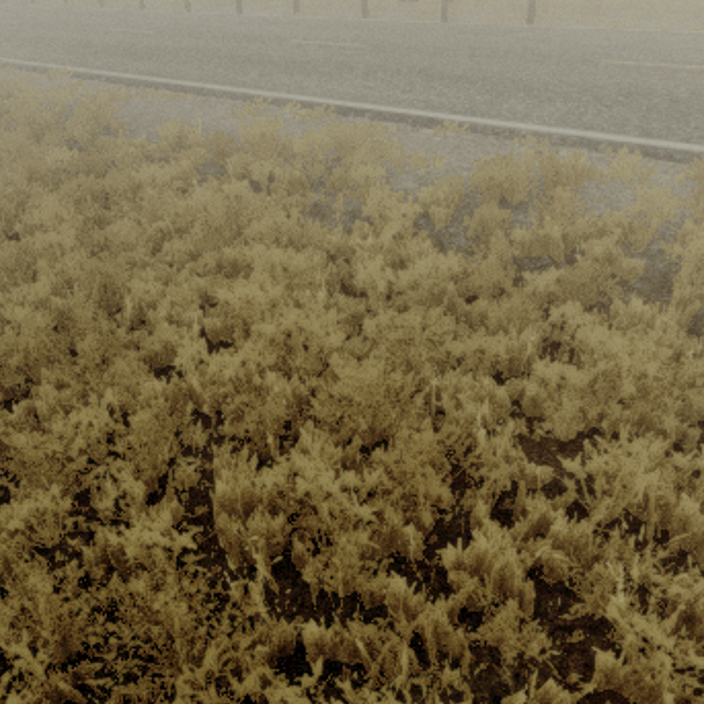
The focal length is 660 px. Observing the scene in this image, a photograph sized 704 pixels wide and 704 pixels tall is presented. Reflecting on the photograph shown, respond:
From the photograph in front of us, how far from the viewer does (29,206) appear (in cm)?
851

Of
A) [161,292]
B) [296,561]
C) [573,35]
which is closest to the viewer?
[296,561]

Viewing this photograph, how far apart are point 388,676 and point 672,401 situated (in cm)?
273

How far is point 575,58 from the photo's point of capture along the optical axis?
12803 mm

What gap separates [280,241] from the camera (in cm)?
725

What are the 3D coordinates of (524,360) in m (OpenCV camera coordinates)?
(1.40, 0.07, 5.62)

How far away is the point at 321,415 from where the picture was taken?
4682 mm

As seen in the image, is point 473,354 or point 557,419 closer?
point 557,419

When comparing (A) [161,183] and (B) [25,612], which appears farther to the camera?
(A) [161,183]

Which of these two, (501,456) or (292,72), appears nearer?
(501,456)

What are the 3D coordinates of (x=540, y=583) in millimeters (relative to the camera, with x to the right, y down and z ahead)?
(1116, 1400, 4095)

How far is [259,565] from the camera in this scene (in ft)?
12.6

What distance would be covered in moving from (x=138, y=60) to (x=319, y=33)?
457 centimetres

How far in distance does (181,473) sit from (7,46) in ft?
64.0

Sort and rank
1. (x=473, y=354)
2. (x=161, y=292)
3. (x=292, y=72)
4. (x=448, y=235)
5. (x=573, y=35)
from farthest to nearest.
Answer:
(x=573, y=35)
(x=292, y=72)
(x=448, y=235)
(x=161, y=292)
(x=473, y=354)

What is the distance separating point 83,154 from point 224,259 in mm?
3625

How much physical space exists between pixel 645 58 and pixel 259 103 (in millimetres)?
7034

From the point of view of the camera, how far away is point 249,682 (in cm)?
305

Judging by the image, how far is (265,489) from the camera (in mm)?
4166

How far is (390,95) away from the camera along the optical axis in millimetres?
11803

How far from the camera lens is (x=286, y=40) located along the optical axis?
1618 cm

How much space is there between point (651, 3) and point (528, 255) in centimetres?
1417

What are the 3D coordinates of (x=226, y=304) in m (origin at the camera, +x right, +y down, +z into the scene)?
(-1.18, -0.44, 5.99)
